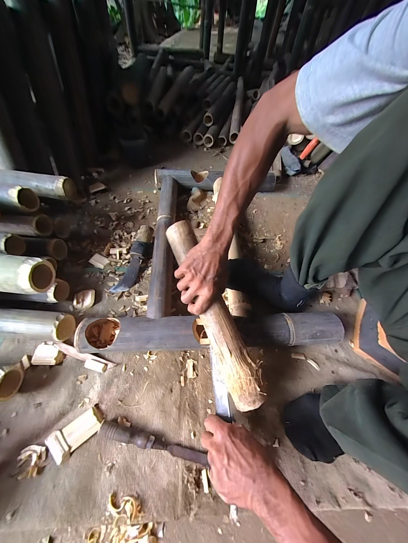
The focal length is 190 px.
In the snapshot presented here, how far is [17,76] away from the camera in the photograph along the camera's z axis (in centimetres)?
56.7

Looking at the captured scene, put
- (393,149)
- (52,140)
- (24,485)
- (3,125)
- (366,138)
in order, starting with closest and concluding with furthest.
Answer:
(393,149)
(366,138)
(24,485)
(3,125)
(52,140)

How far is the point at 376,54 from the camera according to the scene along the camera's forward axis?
19.5 centimetres

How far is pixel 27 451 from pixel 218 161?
44.95 inches

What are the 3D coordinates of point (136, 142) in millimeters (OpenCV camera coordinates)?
(-285, -547, 825)

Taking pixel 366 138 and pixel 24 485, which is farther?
pixel 24 485

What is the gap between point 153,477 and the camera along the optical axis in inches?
14.12

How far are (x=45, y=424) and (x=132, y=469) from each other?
0.636ft

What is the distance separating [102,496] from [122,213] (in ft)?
2.422

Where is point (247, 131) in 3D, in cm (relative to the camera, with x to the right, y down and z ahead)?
(7.2, -23.6, 32.7)

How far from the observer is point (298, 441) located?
0.384 m

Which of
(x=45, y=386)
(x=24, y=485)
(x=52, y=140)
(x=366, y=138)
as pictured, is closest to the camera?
(x=366, y=138)

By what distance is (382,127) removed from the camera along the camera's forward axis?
0.637ft

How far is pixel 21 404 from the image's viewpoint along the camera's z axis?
0.407 meters

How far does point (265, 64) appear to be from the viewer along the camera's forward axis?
1.734 metres

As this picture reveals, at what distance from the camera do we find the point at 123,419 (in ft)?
1.320

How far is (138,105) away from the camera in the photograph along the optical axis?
2.930 ft

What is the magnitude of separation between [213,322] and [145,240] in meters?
0.369

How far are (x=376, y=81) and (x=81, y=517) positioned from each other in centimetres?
73.4

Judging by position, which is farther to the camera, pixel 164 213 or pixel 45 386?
pixel 164 213

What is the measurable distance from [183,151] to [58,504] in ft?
3.983

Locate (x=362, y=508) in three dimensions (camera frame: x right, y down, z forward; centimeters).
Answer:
(28.4, 42.5, 34.9)

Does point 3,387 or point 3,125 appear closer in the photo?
point 3,387
